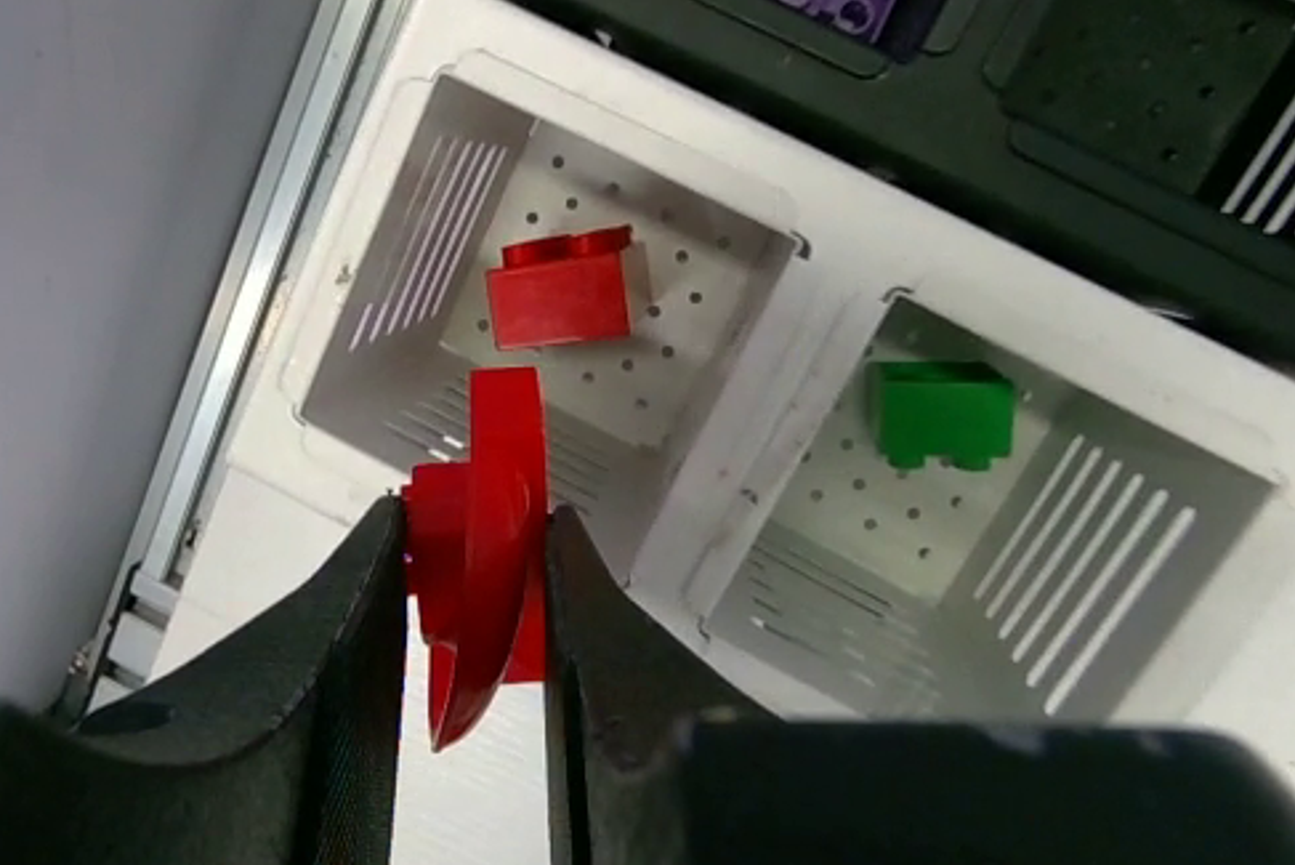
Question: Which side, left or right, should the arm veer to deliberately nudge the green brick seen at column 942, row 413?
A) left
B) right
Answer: B) right

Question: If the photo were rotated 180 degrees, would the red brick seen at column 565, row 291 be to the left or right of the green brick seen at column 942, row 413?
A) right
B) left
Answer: A) right

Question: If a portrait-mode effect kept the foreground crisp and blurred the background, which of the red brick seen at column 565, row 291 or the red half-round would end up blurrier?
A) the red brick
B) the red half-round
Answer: A) the red brick

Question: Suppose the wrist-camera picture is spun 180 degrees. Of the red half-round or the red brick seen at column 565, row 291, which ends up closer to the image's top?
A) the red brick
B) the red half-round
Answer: B) the red half-round

